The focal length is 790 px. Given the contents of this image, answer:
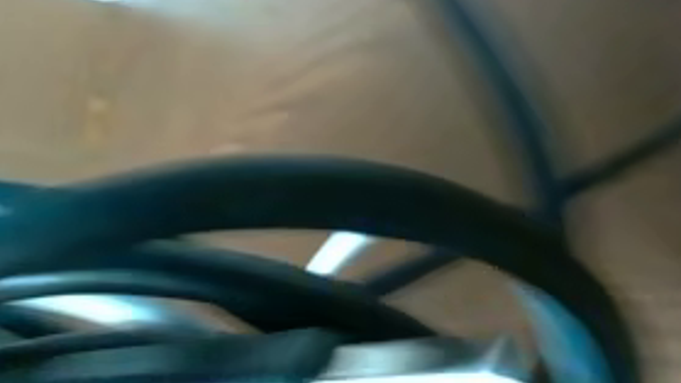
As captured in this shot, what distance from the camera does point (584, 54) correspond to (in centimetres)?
26.5

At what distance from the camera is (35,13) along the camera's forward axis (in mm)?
1001

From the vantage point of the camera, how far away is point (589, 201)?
0.250 m

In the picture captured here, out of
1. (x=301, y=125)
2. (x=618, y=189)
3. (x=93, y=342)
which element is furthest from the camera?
(x=301, y=125)

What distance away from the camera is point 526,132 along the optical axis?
28.3cm

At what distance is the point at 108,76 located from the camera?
97.6cm

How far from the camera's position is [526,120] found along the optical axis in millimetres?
284

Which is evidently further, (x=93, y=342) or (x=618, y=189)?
(x=618, y=189)

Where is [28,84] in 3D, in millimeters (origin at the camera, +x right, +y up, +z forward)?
(-392, 134, 979)

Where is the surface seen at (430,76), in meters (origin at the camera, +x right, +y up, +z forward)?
(0.037, 0.048, 0.343)

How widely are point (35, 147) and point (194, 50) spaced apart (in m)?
0.404

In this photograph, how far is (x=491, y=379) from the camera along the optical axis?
0.071 metres

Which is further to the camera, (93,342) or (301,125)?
(301,125)

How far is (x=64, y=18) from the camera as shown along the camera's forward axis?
1.019 meters

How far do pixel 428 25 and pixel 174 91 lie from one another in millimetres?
395

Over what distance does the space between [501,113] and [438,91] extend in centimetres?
4.4

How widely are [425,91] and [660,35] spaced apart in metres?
0.118

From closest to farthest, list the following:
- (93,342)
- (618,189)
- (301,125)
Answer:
1. (93,342)
2. (618,189)
3. (301,125)

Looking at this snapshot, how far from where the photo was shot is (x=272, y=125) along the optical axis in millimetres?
490

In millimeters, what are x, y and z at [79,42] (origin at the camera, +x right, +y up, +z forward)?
(-340, 192, 1023)

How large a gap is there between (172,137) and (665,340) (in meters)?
0.528

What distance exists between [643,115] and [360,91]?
0.178 metres
